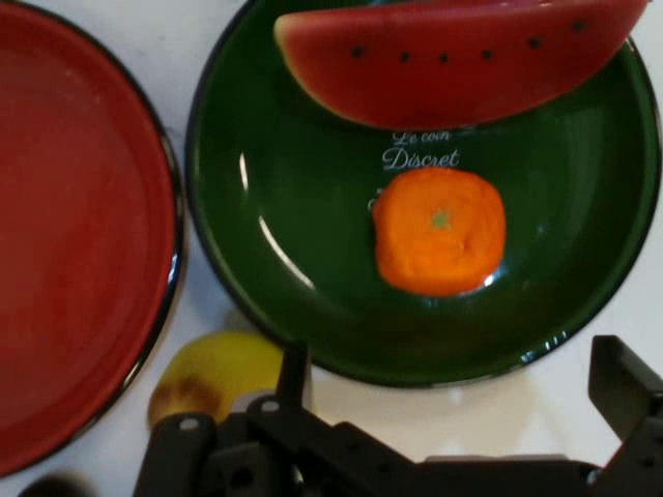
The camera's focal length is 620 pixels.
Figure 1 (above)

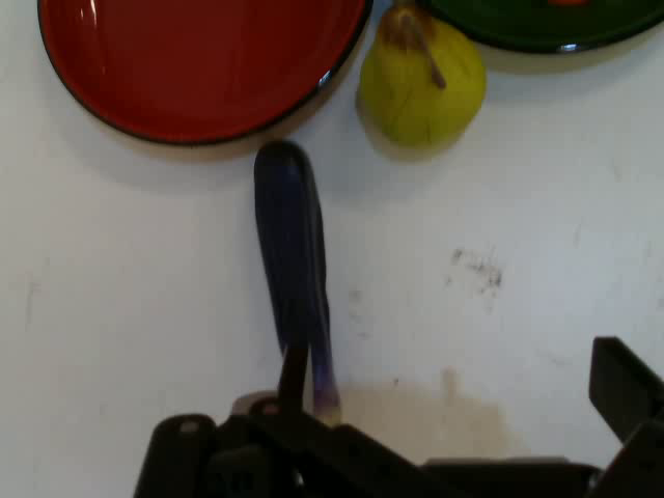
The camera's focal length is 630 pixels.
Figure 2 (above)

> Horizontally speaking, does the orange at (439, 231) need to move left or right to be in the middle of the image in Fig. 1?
Left.
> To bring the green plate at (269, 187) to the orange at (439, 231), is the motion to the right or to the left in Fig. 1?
Right.
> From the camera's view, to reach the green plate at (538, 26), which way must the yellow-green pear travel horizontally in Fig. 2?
Right.
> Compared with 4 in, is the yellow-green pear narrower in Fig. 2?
Yes.
